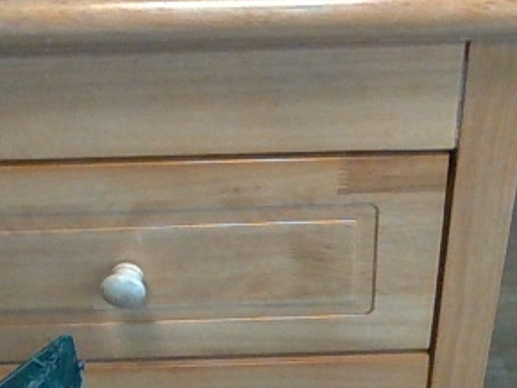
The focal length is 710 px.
Is the knob at column 124, row 290's width bigger than 40 millimetres?
no
